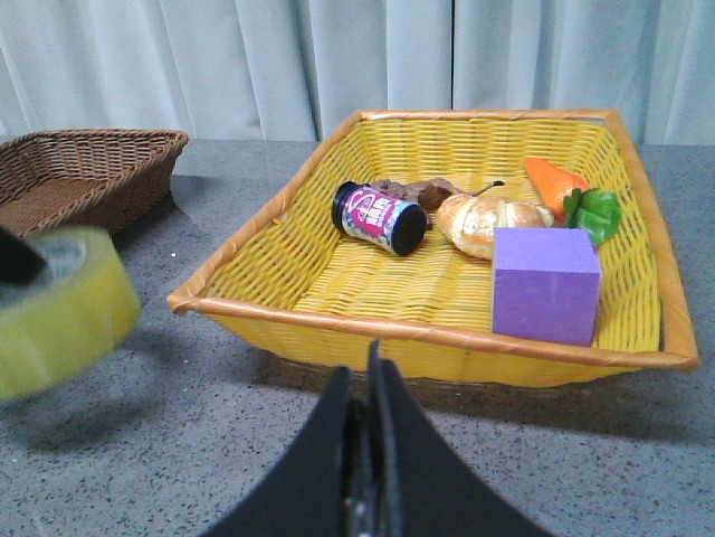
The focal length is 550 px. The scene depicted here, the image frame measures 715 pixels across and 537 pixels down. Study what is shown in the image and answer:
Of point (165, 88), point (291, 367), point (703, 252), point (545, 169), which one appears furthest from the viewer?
point (165, 88)

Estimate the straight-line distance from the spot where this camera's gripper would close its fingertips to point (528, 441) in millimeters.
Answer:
229

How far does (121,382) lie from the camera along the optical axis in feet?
1.252

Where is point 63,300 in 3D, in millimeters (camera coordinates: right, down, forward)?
(-151, 23, 288)

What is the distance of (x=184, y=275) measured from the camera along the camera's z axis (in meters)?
0.500

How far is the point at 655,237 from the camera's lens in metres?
0.358

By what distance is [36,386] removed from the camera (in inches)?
11.45

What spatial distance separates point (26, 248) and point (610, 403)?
358 mm

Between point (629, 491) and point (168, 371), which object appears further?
point (168, 371)

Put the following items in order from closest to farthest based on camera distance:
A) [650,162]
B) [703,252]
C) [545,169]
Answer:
[703,252] < [545,169] < [650,162]

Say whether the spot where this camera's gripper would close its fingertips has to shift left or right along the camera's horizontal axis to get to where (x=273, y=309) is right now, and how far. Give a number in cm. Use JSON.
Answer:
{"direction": "left", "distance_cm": 5.0}

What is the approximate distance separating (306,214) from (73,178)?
0.381 meters

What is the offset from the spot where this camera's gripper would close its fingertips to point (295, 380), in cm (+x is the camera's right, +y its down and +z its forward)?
(-4.2, 5.2, 25.2)

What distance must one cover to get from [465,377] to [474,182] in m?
0.317

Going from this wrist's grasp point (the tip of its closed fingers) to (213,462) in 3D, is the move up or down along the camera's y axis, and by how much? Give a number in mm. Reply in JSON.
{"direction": "down", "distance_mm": 86}

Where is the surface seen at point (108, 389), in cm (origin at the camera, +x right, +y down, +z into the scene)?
(-16.6, 9.1, 37.6)

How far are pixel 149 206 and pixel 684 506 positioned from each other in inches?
21.65

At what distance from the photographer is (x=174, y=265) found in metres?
0.518

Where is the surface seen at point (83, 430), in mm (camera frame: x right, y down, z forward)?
(-168, 108, 345)

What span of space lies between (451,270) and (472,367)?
0.150 m

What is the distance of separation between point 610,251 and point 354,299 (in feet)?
0.642

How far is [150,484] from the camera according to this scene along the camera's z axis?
30.6cm

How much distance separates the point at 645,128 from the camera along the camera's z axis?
27.34 inches

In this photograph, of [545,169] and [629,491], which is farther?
[545,169]

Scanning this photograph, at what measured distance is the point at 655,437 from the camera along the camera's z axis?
0.308 meters

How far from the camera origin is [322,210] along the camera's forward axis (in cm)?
51.4

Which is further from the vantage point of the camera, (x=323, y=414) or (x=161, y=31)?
(x=161, y=31)
